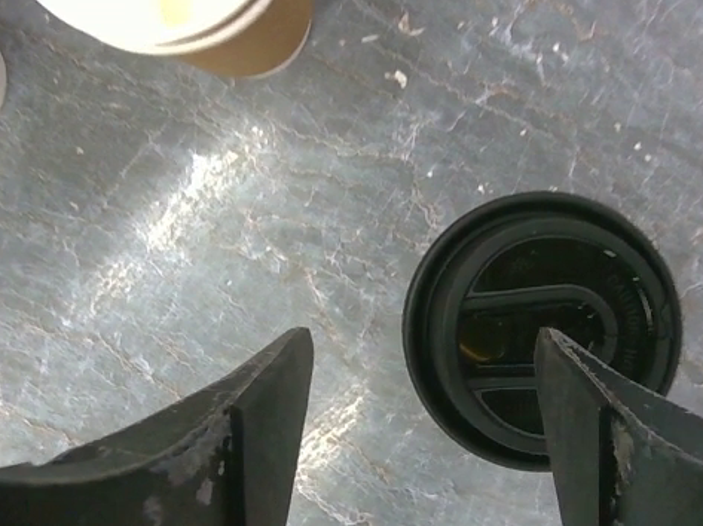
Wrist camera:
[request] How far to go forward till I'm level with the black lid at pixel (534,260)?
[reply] 0.032 m
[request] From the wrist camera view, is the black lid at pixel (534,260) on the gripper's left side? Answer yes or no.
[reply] no
